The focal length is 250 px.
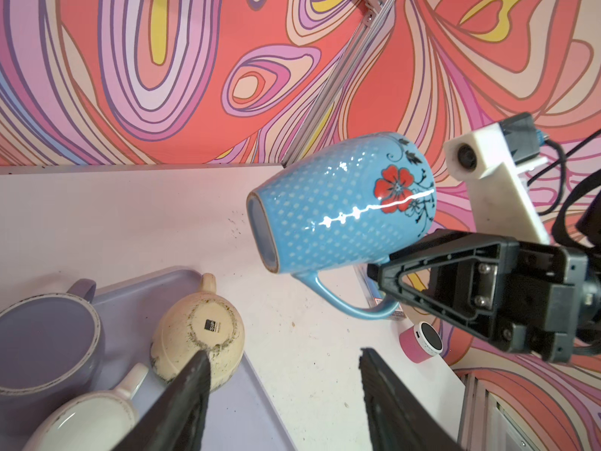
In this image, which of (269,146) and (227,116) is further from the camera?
(269,146)

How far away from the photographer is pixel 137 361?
0.282m

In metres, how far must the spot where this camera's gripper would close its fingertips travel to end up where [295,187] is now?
0.082

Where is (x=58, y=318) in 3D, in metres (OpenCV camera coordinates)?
(-0.204, 0.073, 0.200)

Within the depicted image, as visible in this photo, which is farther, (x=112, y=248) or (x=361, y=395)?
(x=361, y=395)

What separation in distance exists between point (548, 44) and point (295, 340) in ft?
2.168

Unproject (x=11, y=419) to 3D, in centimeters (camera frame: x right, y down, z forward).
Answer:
(-22.1, 13.8, 18.1)

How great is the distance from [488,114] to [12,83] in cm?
79.8

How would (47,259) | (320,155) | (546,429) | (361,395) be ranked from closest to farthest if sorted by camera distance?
(320,155) → (47,259) → (361,395) → (546,429)

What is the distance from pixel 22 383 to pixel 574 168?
0.781 m

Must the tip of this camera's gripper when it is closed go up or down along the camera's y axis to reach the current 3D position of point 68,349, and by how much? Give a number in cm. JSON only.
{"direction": "down", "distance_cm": 4.4}

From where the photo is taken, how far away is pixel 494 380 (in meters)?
0.618

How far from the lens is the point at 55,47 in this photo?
308 millimetres

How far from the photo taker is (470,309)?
17.9 centimetres

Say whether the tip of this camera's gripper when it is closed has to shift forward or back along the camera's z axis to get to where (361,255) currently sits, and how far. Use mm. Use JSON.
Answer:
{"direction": "forward", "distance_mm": 60}

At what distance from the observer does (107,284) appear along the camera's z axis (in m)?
0.315

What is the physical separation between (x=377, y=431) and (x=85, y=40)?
500 millimetres

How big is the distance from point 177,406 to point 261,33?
1.909 feet

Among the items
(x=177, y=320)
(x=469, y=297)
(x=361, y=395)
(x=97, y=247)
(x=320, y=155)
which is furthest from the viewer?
(x=361, y=395)

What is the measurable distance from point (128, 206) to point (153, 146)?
152 millimetres

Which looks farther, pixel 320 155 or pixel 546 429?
pixel 546 429

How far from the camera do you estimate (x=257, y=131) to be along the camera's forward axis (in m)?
0.666

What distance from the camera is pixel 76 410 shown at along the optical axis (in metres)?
0.165

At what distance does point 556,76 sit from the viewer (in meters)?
0.473

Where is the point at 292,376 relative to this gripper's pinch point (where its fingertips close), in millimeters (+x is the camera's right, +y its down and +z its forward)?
(-7, 161, 285)

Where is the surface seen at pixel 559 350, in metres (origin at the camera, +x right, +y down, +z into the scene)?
(0.151, 0.069, 0.158)

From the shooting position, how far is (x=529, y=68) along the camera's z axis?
0.491 meters
